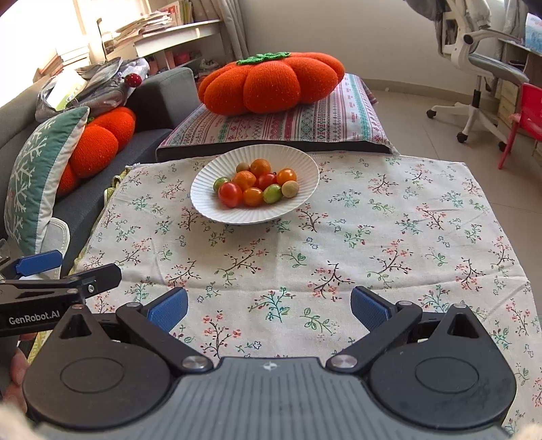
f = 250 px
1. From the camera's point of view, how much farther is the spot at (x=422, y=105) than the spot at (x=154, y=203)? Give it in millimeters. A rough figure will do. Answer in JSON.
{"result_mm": 959}
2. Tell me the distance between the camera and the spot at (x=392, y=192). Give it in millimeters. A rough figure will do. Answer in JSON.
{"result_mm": 398}
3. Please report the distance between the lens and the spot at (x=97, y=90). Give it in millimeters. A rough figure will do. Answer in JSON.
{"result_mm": 556}
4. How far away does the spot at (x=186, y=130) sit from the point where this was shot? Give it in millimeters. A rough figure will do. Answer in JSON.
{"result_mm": 578}
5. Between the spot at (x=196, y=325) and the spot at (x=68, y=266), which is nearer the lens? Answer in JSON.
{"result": "spot at (x=196, y=325)"}
